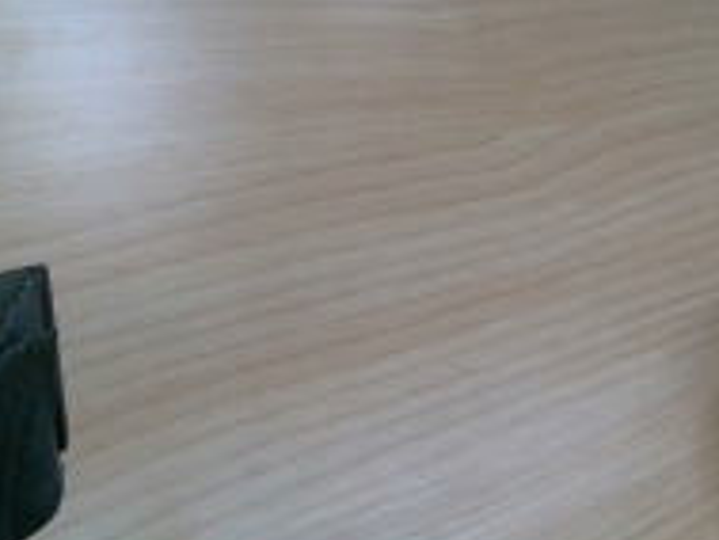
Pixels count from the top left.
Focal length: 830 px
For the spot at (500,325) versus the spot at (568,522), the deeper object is the spot at (500,325).
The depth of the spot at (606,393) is 17.3 centimetres.
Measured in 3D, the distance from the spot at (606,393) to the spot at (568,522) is 3.5 centimetres.
